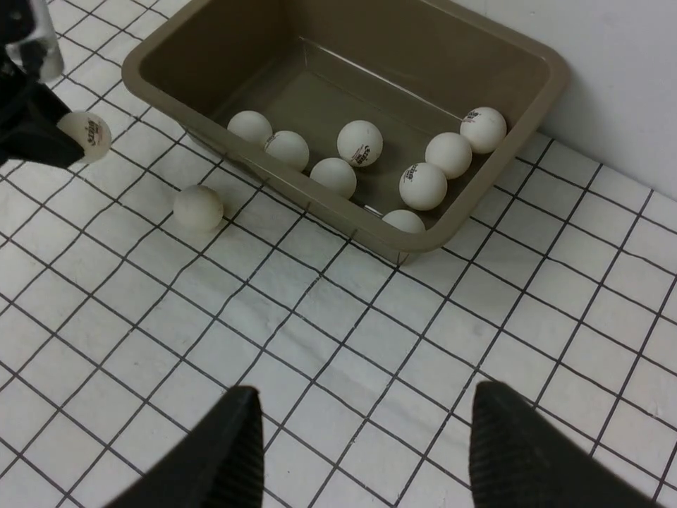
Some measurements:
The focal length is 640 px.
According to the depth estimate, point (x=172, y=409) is 47.6 cm from the camera.
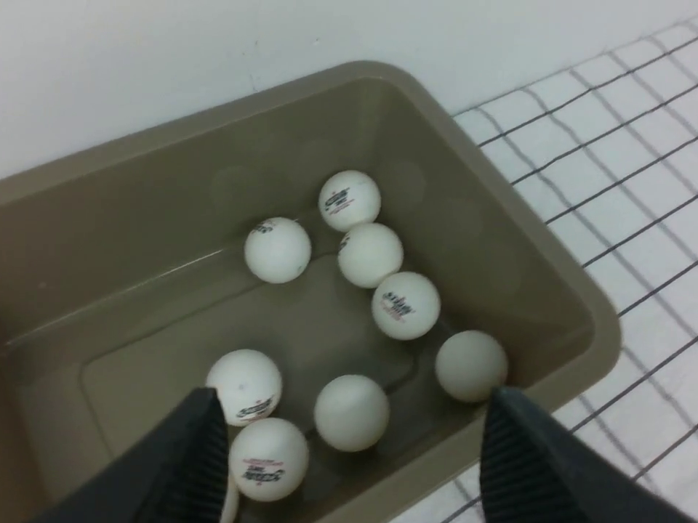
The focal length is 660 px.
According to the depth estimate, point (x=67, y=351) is 36.1 cm from the camera.
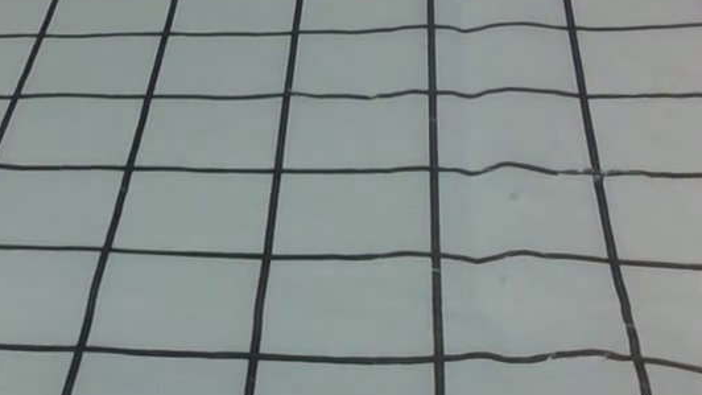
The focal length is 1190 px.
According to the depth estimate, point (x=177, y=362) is 30.6 cm from the camera.
